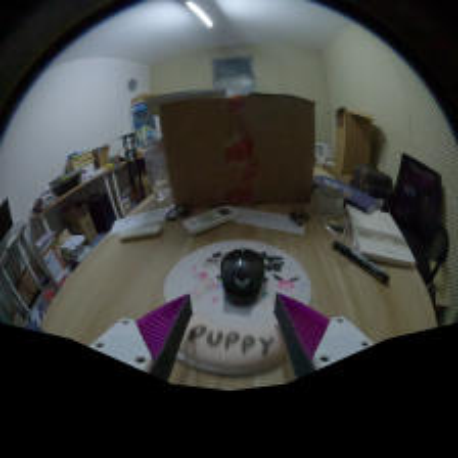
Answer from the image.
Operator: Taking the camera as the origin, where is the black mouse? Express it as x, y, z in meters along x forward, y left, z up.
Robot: (0.244, -0.018, -0.059)
